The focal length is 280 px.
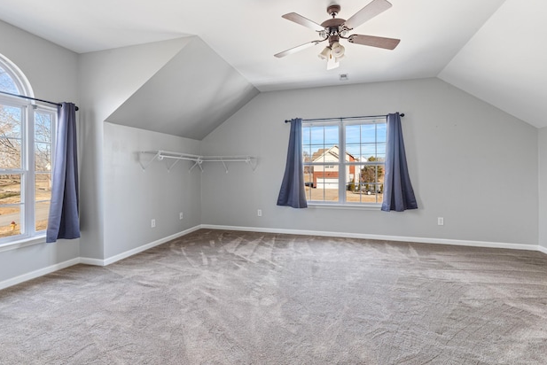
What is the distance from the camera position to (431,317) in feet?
7.65

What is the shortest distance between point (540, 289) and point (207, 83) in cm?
461

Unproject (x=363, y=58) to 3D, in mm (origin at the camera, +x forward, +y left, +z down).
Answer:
(3717, -1201, -1655)

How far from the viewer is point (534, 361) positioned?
70.9 inches

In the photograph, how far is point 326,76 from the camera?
14.6ft

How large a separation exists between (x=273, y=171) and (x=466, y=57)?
130 inches

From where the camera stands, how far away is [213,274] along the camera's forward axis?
327 cm

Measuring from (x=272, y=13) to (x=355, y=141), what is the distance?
9.37 feet

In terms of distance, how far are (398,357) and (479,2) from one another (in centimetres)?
298

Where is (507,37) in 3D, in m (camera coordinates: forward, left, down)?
(2.79, -2.33, -1.44)

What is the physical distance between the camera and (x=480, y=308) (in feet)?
8.12

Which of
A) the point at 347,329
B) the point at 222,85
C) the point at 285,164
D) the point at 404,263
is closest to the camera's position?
the point at 347,329

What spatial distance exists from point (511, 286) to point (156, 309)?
3.52 m

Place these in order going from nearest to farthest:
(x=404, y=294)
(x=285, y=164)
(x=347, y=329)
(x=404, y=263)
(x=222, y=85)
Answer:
(x=347, y=329)
(x=404, y=294)
(x=404, y=263)
(x=222, y=85)
(x=285, y=164)

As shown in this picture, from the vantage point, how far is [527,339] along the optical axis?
2.03 m

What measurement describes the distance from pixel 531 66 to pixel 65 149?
5228mm

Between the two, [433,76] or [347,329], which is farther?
[433,76]

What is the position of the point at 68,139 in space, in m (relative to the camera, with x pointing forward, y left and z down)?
(3.31, 2.42, -0.51)

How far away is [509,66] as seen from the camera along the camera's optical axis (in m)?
3.17

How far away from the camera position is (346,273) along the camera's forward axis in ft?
10.9

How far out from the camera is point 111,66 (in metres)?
3.49

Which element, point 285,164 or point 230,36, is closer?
point 230,36

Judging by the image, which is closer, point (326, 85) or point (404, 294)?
point (404, 294)
